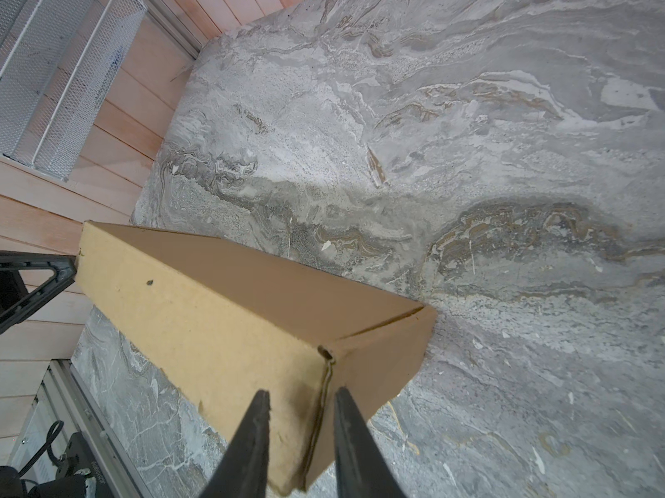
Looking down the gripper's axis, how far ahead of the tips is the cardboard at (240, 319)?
The forward distance from the fingertips along the gripper's pointing direction to the cardboard is 35 millimetres.
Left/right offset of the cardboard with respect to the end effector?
To line the gripper up with the cardboard, it needs to move 25 millimetres to the left.
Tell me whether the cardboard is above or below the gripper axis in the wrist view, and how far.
According to the wrist camera, the cardboard sits relative to the claw's center line at 4 millimetres up.
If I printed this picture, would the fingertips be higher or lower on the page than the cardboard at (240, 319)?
The fingertips are lower in the picture.
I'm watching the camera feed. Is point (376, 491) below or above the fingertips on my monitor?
Point (376, 491) appears below the fingertips in the picture.
